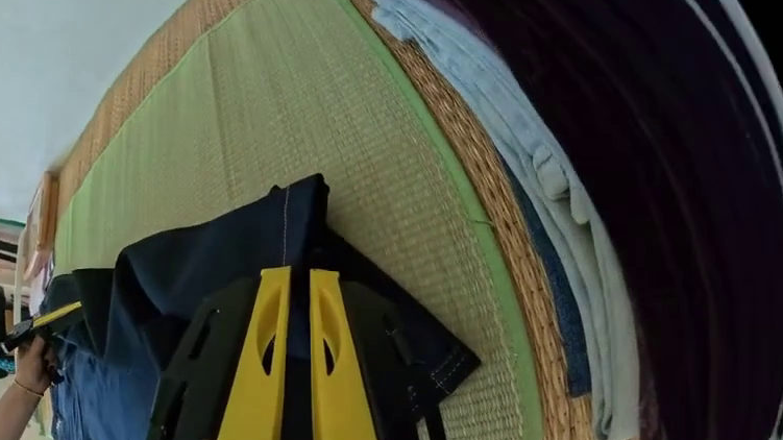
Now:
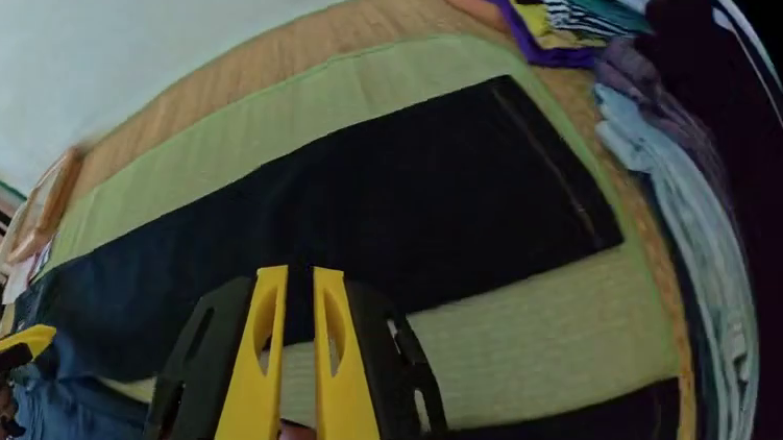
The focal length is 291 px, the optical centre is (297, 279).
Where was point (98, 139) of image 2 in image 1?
[64, 158]
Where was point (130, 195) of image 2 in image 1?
[93, 198]
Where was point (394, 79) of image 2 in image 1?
[233, 45]
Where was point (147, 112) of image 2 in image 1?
[93, 124]
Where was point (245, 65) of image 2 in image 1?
[147, 64]
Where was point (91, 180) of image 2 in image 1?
[68, 195]
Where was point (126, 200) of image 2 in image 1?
[92, 203]
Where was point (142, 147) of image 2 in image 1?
[94, 157]
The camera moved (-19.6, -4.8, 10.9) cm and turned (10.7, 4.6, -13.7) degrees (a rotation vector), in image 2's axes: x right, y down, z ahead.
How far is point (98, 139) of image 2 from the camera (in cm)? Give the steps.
In image 1: (64, 158)
Lens distortion: too large to triangulate
Depth ≈ 85.5 cm
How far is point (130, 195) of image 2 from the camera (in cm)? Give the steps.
In image 1: (93, 198)
Lens distortion: too large to triangulate
Depth ≈ 55.5 cm
